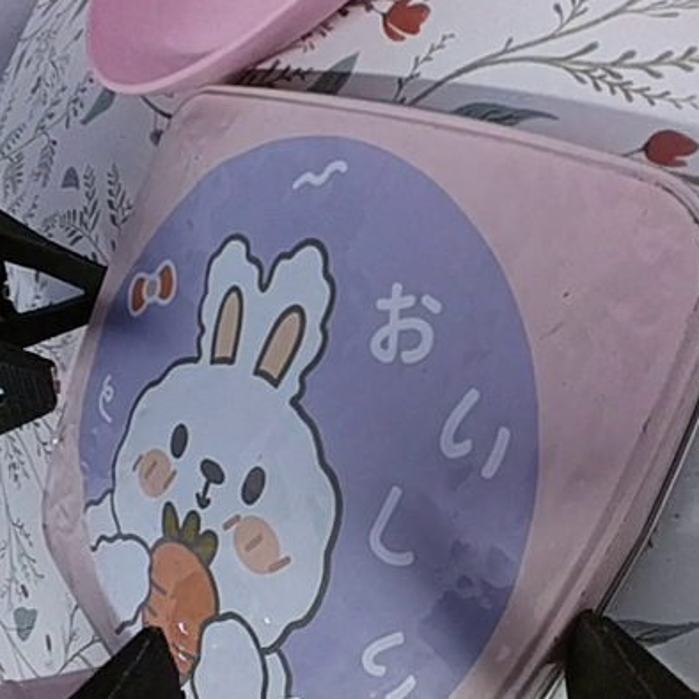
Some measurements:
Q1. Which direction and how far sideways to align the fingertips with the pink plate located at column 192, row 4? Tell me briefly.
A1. It's 7.1 centimetres to the left.

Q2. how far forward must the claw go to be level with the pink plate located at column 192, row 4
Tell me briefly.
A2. It's 19.1 centimetres.

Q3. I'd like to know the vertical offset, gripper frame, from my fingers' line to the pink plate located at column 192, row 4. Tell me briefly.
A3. 12.3 centimetres up.

